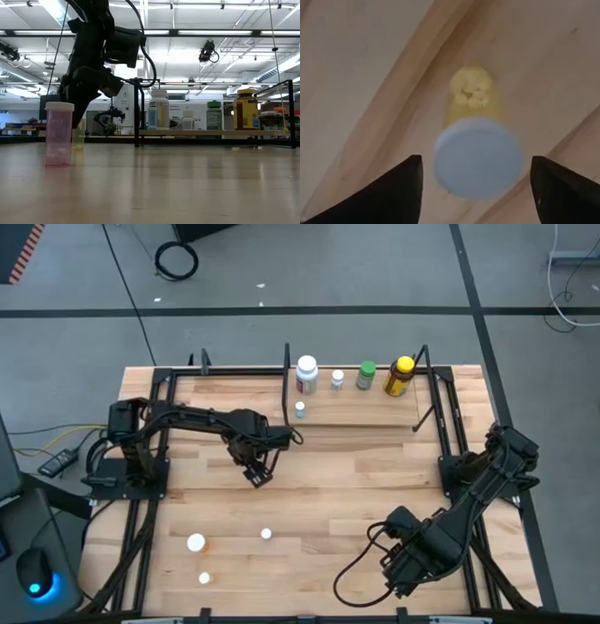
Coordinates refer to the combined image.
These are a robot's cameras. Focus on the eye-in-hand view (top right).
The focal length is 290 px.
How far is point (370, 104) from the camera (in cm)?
14.1
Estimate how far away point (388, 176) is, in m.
0.087
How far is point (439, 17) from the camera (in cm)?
12.1
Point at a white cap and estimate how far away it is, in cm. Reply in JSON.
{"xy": [479, 156], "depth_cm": 8.0}
